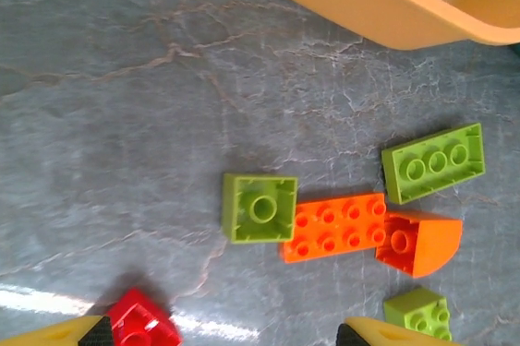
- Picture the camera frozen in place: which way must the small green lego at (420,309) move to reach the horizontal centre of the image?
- Left
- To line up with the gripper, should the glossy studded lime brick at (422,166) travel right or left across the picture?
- Left
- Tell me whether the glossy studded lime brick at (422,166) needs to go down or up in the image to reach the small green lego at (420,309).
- Down
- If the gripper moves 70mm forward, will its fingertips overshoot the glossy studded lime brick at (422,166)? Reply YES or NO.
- NO
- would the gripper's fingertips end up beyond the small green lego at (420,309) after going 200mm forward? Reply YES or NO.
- YES
